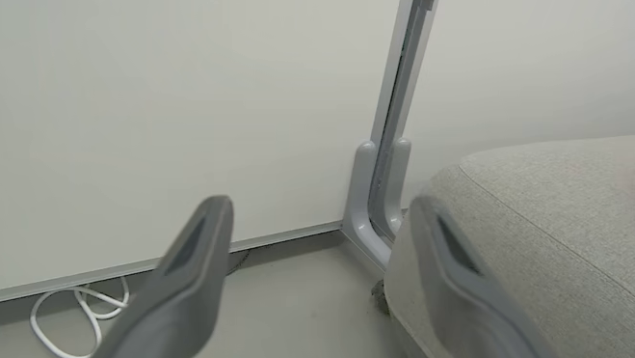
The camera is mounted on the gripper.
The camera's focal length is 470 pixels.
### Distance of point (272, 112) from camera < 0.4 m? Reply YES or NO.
NO.

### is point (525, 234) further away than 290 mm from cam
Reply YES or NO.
YES.

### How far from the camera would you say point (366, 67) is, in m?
Approximately 0.740 m.

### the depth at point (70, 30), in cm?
52.6 cm.

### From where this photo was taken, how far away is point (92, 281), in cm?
I'd say 69.8 cm.

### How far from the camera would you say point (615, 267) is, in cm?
Maybe 39.4 cm.

